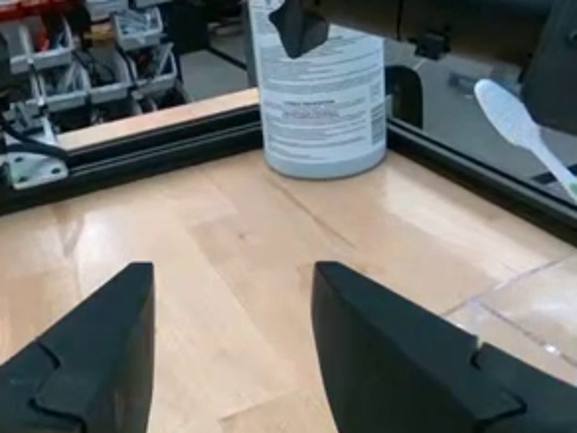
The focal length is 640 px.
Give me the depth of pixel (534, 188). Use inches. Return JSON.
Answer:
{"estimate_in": 18.8}
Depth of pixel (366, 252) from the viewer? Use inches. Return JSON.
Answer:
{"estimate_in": 17.7}
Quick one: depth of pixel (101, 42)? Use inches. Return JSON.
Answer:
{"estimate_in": 82.0}
